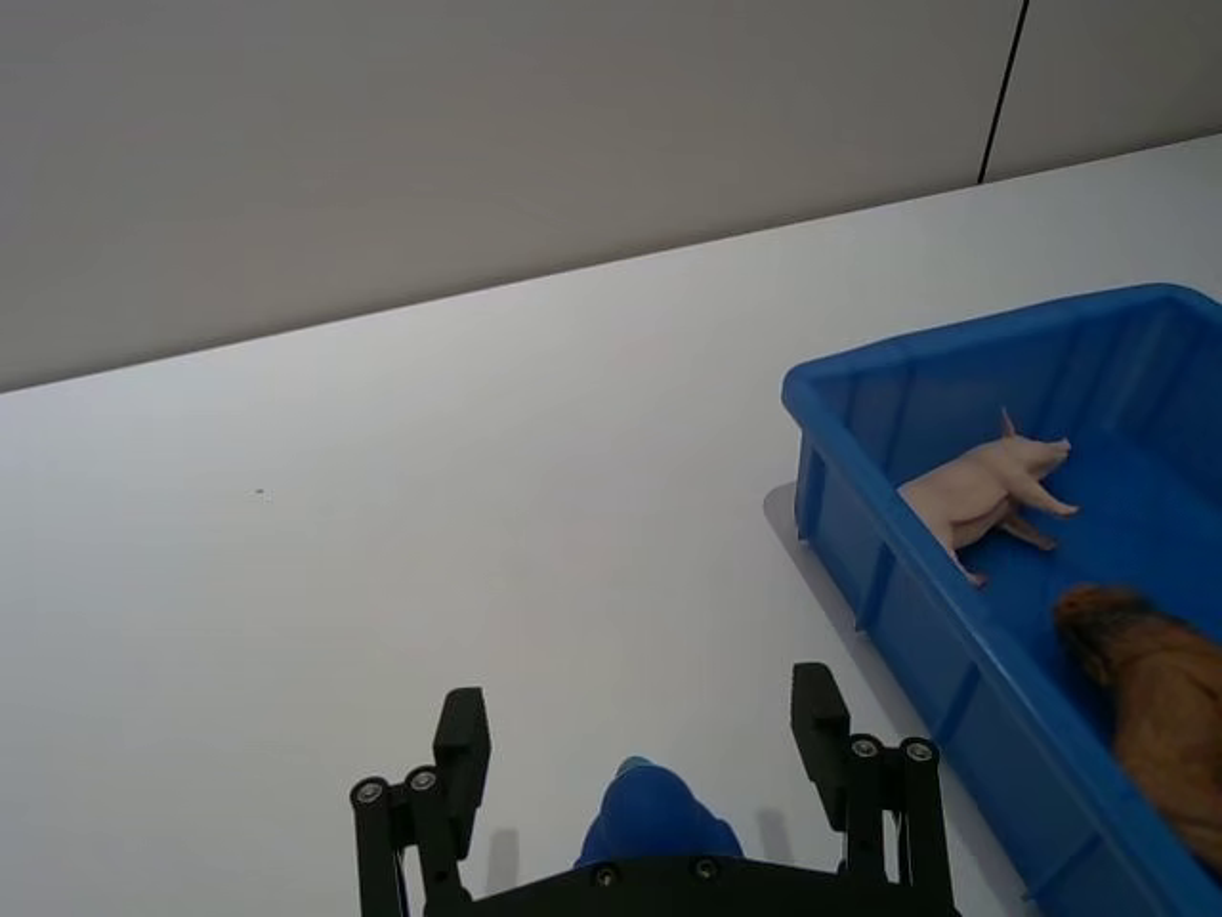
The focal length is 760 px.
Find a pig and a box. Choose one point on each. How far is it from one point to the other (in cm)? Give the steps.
Pig: at (986, 493), depth ≈ 27.5 cm
Box: at (898, 574), depth ≈ 23.3 cm
Difference in the image plane ≈ 5.3 cm
Depth difference = 27.5 - 23.3 = 4.2 cm
Straight-line distance = √(difference in the image plane² + depth difference²) = √(5.3² + 4.2²) = 6.8 cm
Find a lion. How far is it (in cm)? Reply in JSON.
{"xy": [1156, 707], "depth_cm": 21.1}
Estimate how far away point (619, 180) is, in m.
0.449
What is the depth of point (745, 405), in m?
0.367
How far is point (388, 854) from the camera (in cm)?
14.4
